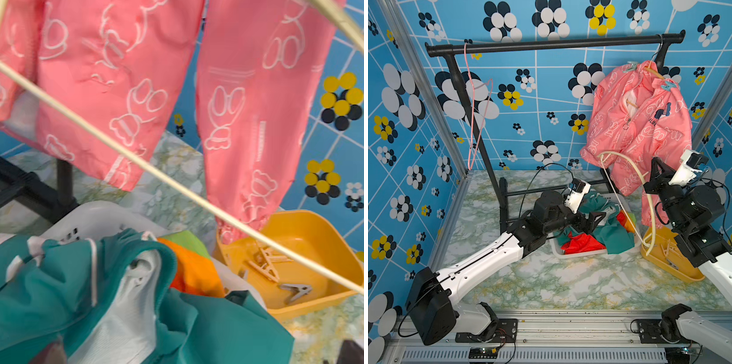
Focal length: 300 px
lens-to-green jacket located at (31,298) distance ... 23.4 cm
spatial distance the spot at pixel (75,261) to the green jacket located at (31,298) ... 4.2 cm
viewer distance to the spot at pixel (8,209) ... 49.2 cm
